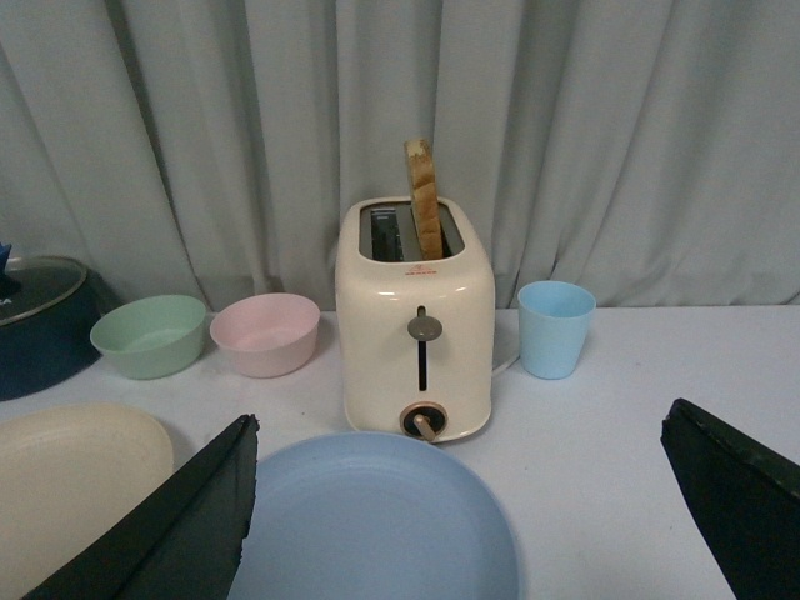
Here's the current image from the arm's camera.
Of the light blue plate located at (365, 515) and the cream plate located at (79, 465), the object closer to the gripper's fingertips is the light blue plate.
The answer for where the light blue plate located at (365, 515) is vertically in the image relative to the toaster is down.
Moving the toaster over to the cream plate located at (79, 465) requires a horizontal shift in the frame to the left.
